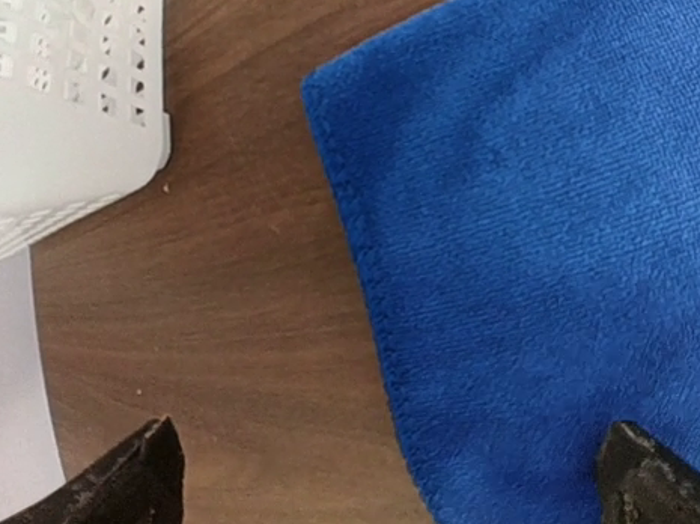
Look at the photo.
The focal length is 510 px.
### In the photo, which way is away from the blue towel at pixel x=590, y=161 for the gripper, vertically speaking?
Options: down | up
down

### To put the blue towel at pixel x=590, y=161 where the white perforated plastic basket at pixel x=29, y=121 is, should it go right or left in the photo?
Options: left | right
left

